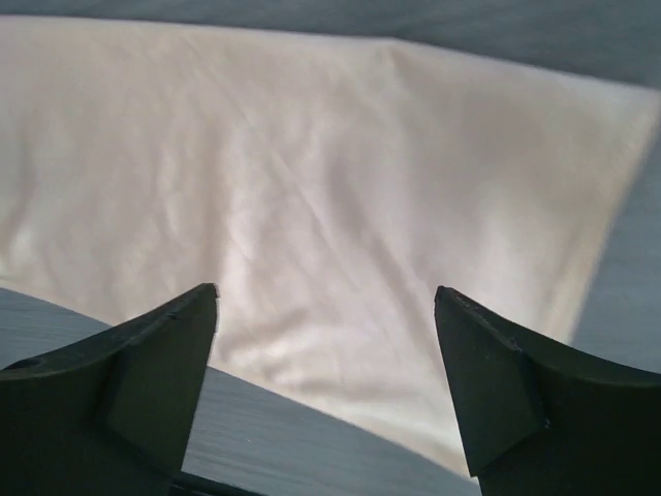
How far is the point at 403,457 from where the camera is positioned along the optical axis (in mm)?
275

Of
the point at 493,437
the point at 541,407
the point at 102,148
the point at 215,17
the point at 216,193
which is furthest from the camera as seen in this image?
the point at 102,148

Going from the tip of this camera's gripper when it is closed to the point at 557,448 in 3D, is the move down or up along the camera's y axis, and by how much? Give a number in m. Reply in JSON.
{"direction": "down", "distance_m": 0.017}

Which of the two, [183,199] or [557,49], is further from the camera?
[183,199]

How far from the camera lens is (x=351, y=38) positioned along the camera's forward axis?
0.673 feet

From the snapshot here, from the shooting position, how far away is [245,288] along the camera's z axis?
282 millimetres

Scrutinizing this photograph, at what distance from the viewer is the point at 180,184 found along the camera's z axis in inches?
10.88

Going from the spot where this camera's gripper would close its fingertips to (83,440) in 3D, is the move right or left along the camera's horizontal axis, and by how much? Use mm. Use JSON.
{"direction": "left", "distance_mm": 41}

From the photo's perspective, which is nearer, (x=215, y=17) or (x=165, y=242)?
(x=215, y=17)

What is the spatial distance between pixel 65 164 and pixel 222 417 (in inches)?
9.40

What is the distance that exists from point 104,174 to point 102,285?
0.328ft

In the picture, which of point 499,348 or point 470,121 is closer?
point 499,348

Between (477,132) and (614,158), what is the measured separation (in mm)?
60

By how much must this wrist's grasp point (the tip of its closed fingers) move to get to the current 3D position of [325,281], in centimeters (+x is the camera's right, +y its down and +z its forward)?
(-0.1, 0.3, 10.6)

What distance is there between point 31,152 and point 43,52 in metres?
0.082

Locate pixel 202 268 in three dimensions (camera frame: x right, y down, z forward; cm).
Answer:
(-9.3, 1.5, 29.1)

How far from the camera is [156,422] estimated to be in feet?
0.328

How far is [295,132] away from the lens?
0.233m

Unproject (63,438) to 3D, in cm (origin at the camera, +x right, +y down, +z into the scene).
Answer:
(-4.4, 3.2, 6.6)

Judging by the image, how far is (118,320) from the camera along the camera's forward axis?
0.347 m

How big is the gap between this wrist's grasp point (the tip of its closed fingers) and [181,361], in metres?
0.055

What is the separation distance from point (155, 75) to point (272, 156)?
96mm

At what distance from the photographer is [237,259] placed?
0.909 ft

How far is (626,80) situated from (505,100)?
4.7cm

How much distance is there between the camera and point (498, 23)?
0.589 feet

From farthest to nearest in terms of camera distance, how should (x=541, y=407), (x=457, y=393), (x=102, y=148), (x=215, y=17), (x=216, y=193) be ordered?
(x=102, y=148) → (x=216, y=193) → (x=215, y=17) → (x=457, y=393) → (x=541, y=407)

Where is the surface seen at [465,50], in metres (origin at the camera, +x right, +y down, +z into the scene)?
(0.062, -0.092, 0.187)
